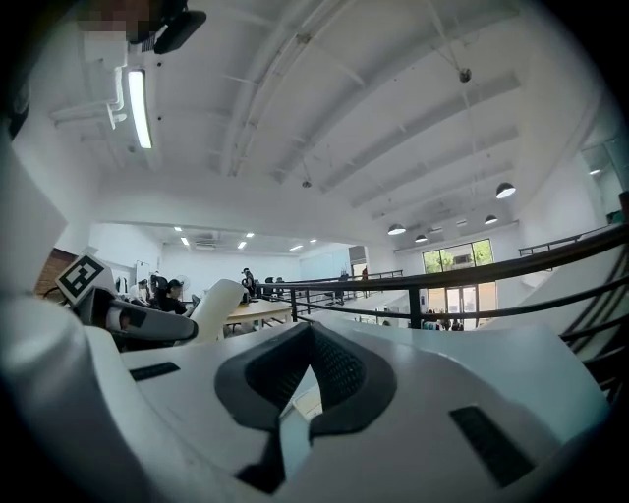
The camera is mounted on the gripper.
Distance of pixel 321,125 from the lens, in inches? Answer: About 92.3 inches.
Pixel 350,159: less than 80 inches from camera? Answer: No.
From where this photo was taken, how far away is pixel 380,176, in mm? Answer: It's 3986 millimetres away.
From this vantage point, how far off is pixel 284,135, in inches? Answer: About 98.2 inches from the camera.
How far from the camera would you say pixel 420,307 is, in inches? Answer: 27.5 inches or so.
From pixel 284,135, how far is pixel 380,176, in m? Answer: It's about 2.986 metres.
